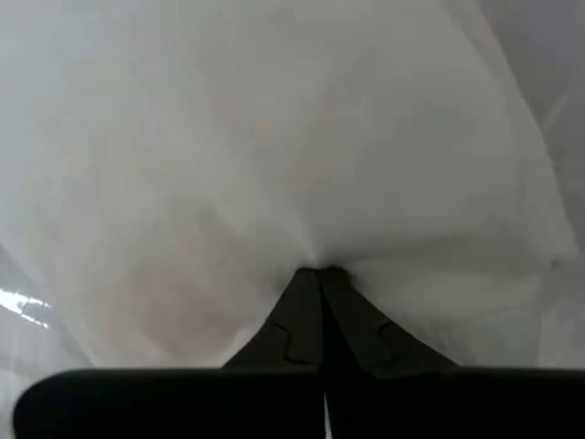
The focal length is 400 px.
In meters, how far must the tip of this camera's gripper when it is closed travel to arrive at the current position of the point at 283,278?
0.009

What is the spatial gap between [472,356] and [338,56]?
86 mm

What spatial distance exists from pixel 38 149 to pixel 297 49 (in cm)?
7.7

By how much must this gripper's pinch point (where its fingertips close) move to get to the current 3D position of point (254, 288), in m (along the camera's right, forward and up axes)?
(-0.017, 0.002, 0.000)

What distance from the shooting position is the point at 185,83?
10.0cm

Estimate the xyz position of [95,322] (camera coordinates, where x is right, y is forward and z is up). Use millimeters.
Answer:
(-60, 118, -32)

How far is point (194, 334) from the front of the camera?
117 millimetres

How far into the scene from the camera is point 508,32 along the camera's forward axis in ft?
0.28

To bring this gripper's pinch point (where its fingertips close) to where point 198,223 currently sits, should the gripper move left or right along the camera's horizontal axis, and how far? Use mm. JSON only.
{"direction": "left", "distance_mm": 32}

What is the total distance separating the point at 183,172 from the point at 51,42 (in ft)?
0.16

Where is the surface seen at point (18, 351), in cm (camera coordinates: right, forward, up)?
(-8.9, 12.3, -4.3)

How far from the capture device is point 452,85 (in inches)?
3.59

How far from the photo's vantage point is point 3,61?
4.07 inches

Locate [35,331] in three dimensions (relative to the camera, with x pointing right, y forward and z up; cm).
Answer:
(-8.1, 12.1, -3.5)

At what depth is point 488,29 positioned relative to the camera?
86 millimetres

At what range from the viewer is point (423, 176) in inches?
3.84

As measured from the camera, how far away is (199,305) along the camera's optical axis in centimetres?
11.4

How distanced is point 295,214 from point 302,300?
0.090 ft

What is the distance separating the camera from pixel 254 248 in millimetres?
107

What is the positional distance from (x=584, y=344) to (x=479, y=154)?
0.06 metres

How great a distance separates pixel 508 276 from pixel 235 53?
8.9 cm
